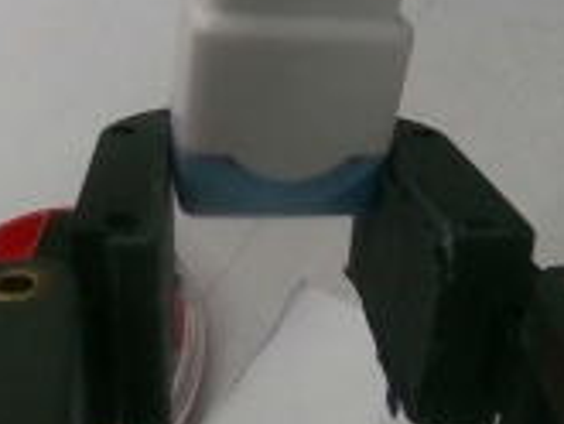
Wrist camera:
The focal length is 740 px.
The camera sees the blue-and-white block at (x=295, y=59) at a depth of 3.9 in.
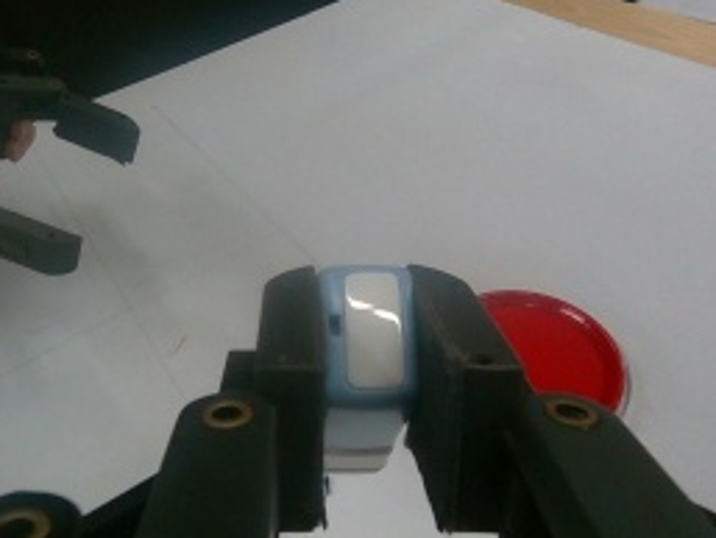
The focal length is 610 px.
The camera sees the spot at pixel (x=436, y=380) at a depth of 3.2 in.
